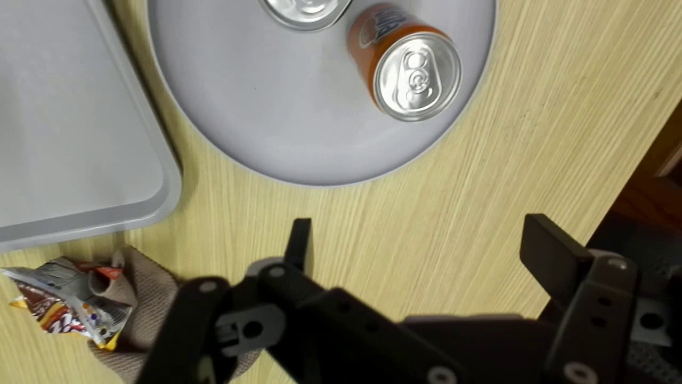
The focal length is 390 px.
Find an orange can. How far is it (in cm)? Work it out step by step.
Location: (403, 52)
Opposite edges: (364, 79), (450, 38)
Apparent size = sqrt((450 - 364)^2 + (79 - 38)^2) = 95 px
True size: about 5.3 cm
Distance from the camera = focal length * true size / apparent size = 390 * 5.3 / 95 = 21.8 cm
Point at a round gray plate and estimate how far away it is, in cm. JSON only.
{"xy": [264, 80], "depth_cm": 32.6}
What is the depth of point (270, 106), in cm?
33.8
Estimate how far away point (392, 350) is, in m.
0.075
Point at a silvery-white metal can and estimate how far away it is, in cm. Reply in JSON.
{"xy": [309, 16], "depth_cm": 20.6}
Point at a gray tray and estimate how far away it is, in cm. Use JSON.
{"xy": [91, 172], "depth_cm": 35.5}
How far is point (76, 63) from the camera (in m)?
0.304
